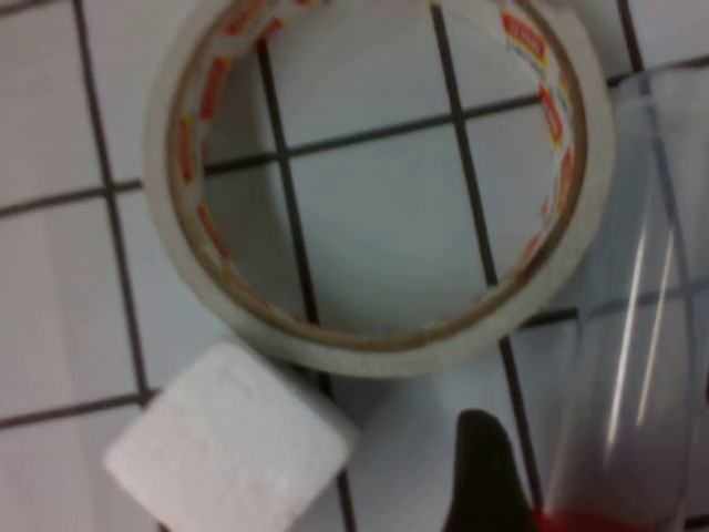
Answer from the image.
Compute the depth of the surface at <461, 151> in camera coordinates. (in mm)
182 mm
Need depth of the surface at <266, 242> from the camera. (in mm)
183 mm
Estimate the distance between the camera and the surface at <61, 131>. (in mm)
184 mm
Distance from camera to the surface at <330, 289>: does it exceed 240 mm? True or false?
False
